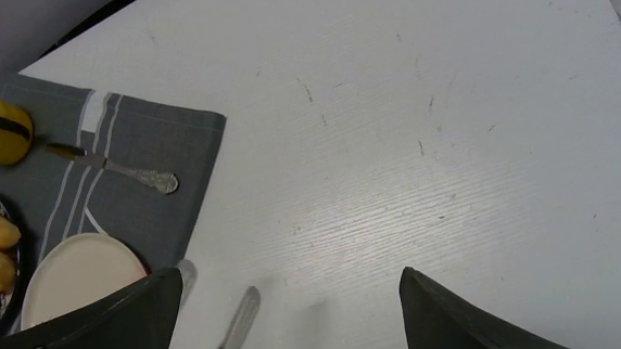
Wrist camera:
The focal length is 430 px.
Query: With 20 inches more along my pointing direction, would I still be short of the silver utensil at pixel (123, 166)? Return a boolean.
Result: False
Query: is the silver utensil at pixel (123, 166) more right than the gripper fingers
Return a boolean.
Result: False
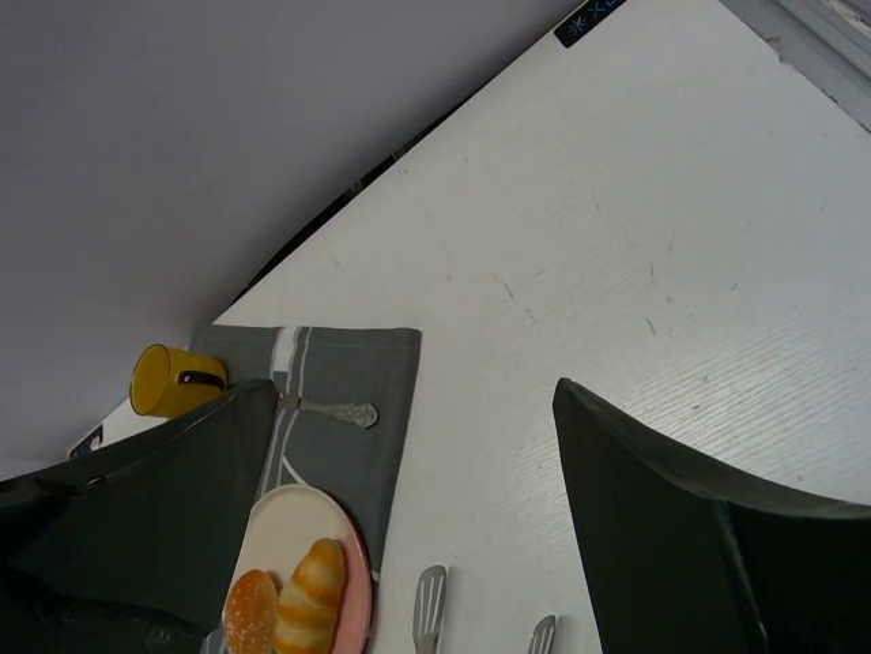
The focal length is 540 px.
Query: With 2 inches more along my pointing direction, would I still be short of the roll at pixel (309, 594)? Return a boolean.
Result: False
Query: is the roll at pixel (309, 594) more right than the gripper fingers
Return a boolean.
Result: False
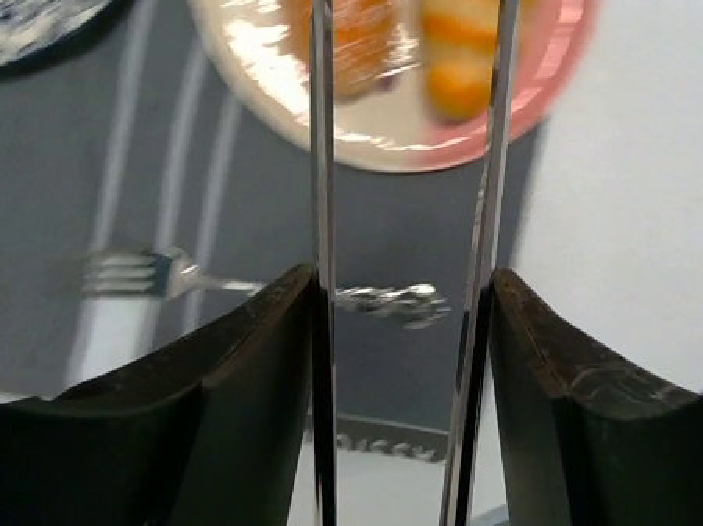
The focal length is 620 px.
Query: With 4 inches more along my pointing direction, would I still be short of the pink plate at pixel (570, 35)? Return a boolean.
Result: True
Query: is the blue-patterned plate at pixel (32, 3) more right than the gripper fingers
Return a boolean.
Result: False
